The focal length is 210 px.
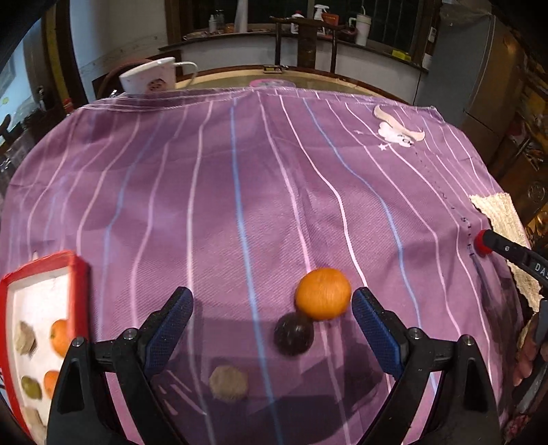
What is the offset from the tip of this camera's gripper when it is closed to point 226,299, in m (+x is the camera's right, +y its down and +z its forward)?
(-0.031, 0.012, 0.004)

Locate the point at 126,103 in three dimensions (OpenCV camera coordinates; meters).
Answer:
(-0.241, -0.208, 0.236)

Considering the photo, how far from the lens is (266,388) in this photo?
0.104 meters

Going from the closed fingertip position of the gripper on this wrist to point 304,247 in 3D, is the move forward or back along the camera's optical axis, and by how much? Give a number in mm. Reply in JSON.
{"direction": "forward", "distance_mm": 24}

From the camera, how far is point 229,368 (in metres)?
0.098

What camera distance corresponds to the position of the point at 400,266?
0.489 feet

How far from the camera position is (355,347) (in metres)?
0.118

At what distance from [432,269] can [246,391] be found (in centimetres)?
17.7

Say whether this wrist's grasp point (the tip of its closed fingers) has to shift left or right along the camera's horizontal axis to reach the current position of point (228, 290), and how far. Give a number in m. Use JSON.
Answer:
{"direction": "left", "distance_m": 0.030}

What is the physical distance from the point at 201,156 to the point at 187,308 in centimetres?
17.3

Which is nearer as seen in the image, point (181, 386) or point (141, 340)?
point (141, 340)

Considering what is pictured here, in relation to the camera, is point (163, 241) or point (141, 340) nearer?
point (141, 340)

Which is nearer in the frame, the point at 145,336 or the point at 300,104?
the point at 145,336

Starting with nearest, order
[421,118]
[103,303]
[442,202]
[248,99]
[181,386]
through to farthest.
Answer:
[181,386], [103,303], [442,202], [248,99], [421,118]

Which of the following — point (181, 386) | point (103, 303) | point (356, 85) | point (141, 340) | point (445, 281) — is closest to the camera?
point (141, 340)

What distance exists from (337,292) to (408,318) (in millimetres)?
74

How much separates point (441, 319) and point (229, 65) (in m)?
1.539

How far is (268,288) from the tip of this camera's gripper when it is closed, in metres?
0.012

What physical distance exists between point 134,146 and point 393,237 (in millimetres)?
335

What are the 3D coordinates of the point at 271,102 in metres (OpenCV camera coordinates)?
(-0.003, -0.200, 0.288)

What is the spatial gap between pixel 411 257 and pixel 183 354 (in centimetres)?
18.9

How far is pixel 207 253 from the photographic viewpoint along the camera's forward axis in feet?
0.479

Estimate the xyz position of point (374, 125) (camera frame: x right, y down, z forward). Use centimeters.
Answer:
(16.9, -17.4, 28.9)

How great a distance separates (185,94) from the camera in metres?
0.291

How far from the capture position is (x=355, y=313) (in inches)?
4.19

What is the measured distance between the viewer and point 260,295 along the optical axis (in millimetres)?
138

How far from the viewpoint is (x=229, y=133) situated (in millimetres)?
237
